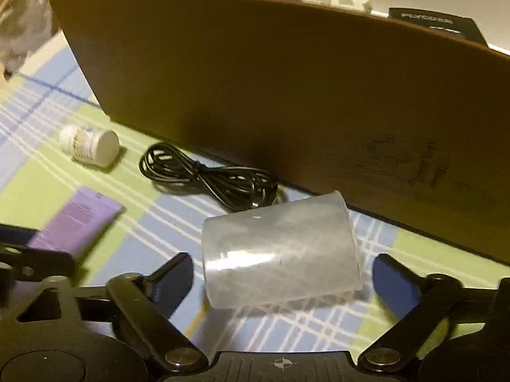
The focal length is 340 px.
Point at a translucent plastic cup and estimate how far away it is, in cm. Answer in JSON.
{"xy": [297, 248], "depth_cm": 14.6}
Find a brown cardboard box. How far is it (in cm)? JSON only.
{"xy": [497, 154], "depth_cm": 11.3}
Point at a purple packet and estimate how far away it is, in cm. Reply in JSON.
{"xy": [87, 214], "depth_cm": 18.8}
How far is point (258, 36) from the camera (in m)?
0.124
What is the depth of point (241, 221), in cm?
16.0
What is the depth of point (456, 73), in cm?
9.8
